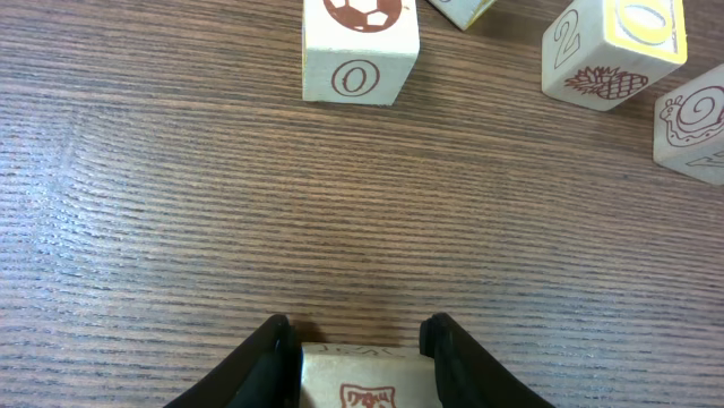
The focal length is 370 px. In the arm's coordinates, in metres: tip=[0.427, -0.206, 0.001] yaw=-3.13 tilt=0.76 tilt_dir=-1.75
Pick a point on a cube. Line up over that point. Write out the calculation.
Cube: at (614, 40)
Going straight down, the gripper lands at: (358, 334)
Offset right in the picture ≈ 0.074 m
Offset up in the picture ≈ 0.086 m
Picture right, in the arm's axes = (cos(yaw), sin(yaw)) = (cos(-3.13), sin(-3.13)) = (-1.000, -0.012)
Picture up, in the arm's axes = (-sin(yaw), cos(yaw)) = (0.012, -1.000)
Move = offset right · picture right + offset up · picture up = 0.074 · (-1.000, -0.012) + 0.086 · (0.012, -1.000) = (-0.073, -0.087) m
Goal = tip + move = (0.427, -0.206) + (-0.073, -0.087) = (0.354, -0.293) m
Length of the move = √((-0.073)² + (-0.087)²) = 0.114 m
Lined up already (within 0.02 m)? 0.114 ≥ 0.02, so no
